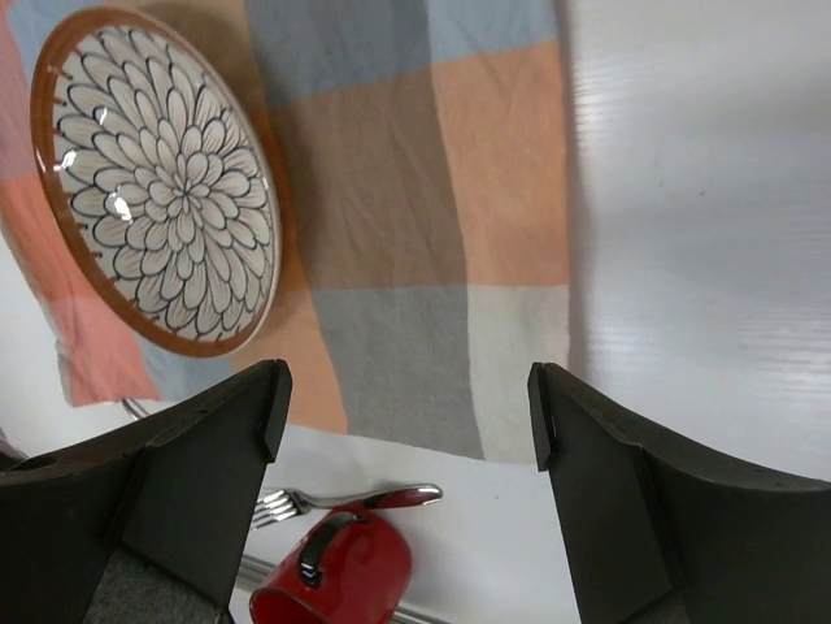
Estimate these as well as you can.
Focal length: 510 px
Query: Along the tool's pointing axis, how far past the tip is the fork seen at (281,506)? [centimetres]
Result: 7 centimetres.
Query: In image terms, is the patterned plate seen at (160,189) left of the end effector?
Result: Yes.
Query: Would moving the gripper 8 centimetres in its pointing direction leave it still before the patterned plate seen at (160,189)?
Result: Yes.
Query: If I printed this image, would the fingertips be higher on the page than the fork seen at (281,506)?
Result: Yes.
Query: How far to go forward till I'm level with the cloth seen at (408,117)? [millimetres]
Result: 141 millimetres.
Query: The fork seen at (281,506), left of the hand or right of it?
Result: Left.
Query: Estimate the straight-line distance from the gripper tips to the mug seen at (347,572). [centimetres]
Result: 24 centimetres.
